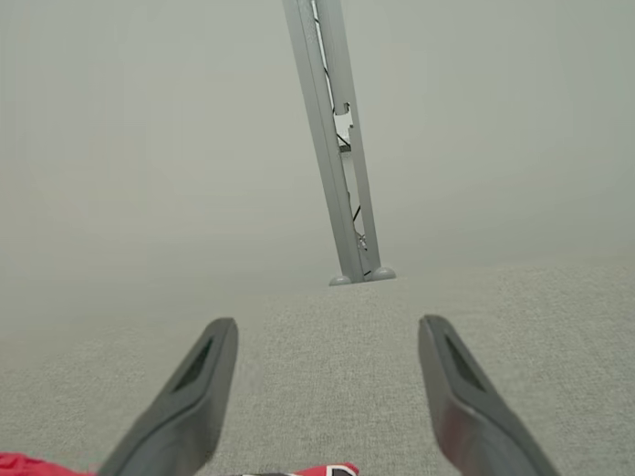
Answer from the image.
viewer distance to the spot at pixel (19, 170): 750 millimeters
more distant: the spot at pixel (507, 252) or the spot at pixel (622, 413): the spot at pixel (507, 252)
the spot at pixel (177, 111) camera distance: 689 millimeters
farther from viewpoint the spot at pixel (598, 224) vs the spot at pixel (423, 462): the spot at pixel (598, 224)
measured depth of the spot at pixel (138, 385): 335 millimeters
